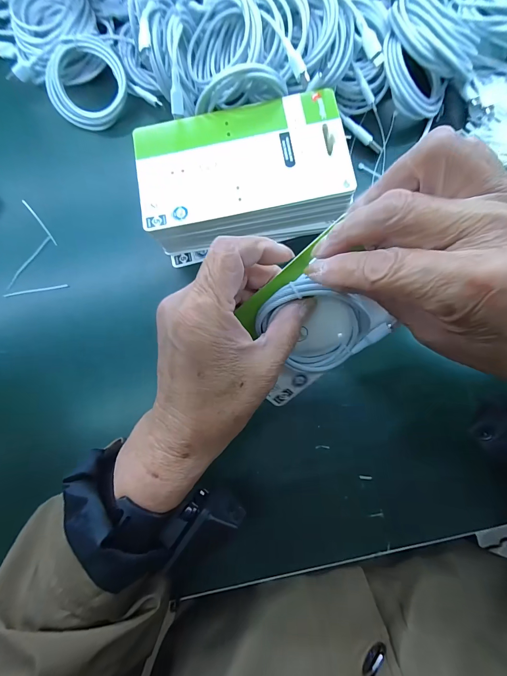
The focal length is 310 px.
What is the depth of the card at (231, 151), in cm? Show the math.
Edge pixels: (137, 176), (347, 147)
Real span: about 18.4 cm
Apparent span = sqrt((347 - 137)^2 + (176 - 147)^2) = 212 px
Depth = focal length * real span / apparent span = 310 * 18.4 / 212 = 26.9 cm
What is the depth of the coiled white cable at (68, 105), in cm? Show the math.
Edge pixels: (86, 35), (86, 130)
Real span: about 9.9 cm
Apparent span = 130 - 35 = 95 px
Depth = focal length * real span / apparent span = 310 * 9.9 / 95 = 32.3 cm
